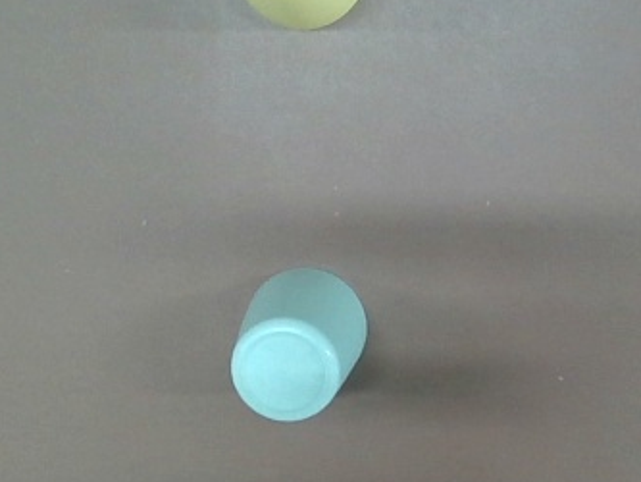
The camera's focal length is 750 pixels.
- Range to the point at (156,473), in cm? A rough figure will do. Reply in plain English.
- The depth of the point at (156,473) is 49 centimeters.
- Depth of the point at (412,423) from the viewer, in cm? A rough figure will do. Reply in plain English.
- The depth of the point at (412,423) is 46 centimeters.
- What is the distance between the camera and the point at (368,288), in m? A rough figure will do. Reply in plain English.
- In camera coordinates, the point at (368,288) has a depth of 0.45 meters.
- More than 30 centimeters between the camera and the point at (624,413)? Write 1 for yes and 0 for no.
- 1
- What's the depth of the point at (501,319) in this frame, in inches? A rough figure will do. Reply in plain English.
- The point at (501,319) lies at roughly 18 inches from the camera.
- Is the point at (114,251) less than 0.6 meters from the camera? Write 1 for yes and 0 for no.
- 1
